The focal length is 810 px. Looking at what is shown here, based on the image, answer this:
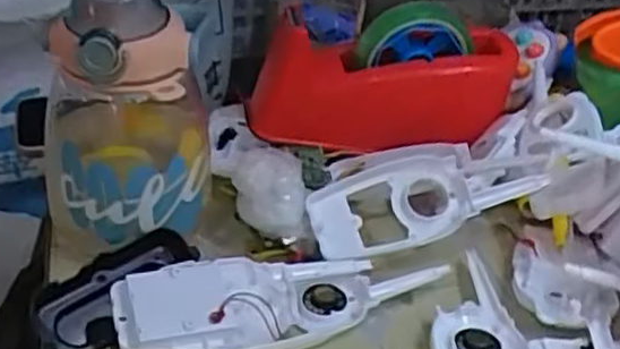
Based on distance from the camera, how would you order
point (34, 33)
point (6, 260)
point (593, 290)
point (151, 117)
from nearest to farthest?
point (593, 290) → point (151, 117) → point (34, 33) → point (6, 260)

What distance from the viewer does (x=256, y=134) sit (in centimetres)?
64.0

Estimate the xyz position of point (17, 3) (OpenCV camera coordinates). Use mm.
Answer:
(-264, -153, 719)

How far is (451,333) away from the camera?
50.1 cm

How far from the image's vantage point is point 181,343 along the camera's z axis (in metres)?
0.462

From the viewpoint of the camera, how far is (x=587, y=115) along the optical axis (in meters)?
0.587

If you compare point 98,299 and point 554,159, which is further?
point 554,159

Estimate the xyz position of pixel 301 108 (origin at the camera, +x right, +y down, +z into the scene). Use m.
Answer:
(-0.007, -0.053, 0.640)

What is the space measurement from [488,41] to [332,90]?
12.8 cm

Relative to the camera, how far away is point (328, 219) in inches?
21.68

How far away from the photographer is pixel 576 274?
51.1 centimetres

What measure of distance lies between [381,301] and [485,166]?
0.132 metres

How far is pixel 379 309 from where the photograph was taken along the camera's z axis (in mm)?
516

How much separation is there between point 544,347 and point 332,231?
15.4 cm

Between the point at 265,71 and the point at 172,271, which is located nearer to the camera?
the point at 172,271

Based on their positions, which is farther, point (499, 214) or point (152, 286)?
point (499, 214)

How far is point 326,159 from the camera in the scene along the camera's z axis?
2.134 ft

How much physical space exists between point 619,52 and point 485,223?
0.184 m

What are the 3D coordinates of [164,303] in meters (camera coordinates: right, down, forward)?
(-0.085, 0.075, 0.468)

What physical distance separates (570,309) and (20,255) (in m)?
0.505

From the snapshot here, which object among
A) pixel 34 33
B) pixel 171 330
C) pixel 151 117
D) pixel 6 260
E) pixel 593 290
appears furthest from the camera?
pixel 6 260

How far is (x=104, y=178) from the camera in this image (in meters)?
0.521

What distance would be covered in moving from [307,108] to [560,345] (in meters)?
0.265
